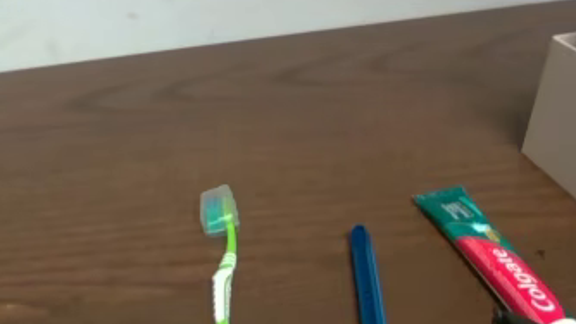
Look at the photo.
depth from camera for pixel (313, 28)
Answer:
0.640 metres
depth from camera for pixel (478, 299)
Answer:
0.325 metres
depth from camera for pixel (52, 4)
Answer:
0.541 metres
depth from camera for pixel (261, 124)
Answer:
0.475 metres
depth from camera for pixel (168, 236)
Answer:
0.360 metres
depth from camera for pixel (337, 78)
Answer:
0.544 metres
Depth of pixel (64, 283) from the viewer?
Answer:
0.324 metres
